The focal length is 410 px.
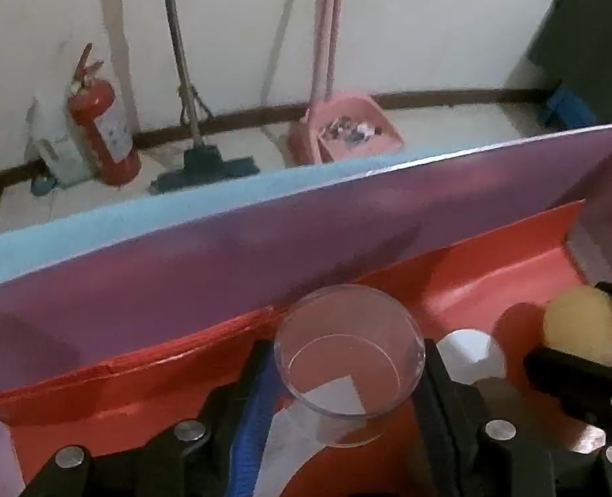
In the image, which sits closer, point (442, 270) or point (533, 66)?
point (442, 270)

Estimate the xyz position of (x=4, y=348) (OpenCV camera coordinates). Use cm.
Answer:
(-9.6, 3.1, 10.1)

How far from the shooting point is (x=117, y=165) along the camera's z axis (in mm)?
1022

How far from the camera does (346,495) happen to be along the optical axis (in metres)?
0.12

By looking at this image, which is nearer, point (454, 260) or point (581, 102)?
point (454, 260)

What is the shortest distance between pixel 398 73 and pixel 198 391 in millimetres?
1221

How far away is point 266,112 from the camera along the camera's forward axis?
1167 millimetres

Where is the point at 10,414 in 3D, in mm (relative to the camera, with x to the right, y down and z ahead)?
(-110, 60, 112)

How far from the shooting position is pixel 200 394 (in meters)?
0.14

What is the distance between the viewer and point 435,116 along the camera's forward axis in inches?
49.83

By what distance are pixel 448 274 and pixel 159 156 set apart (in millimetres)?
1139

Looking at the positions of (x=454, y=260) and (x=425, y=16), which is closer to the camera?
(x=454, y=260)

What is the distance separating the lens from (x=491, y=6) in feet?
3.21

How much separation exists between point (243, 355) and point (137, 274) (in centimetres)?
5.0

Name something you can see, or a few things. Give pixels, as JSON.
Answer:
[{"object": "clear plastic cup", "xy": [349, 362]}]

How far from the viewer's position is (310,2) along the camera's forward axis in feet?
2.93

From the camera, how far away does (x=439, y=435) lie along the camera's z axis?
0.08m

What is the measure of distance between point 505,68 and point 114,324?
58.19 inches
